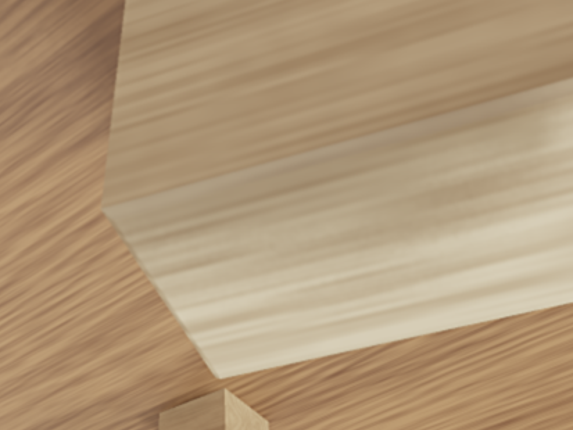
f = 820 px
depth at the spot at (x=465, y=72) (mm): 107
the block @ (x=390, y=119) distance from lens (mm): 105
the spot at (x=497, y=372) / the spot at (x=471, y=167) distance (mm): 171
more distant: the spot at (x=497, y=372) or the spot at (x=261, y=111): spot at (x=497, y=372)
camera range to the spot at (x=552, y=95) (mm): 101
depth of the spot at (x=280, y=92) (mm): 115
estimated depth of the spot at (x=156, y=261) (mm): 117
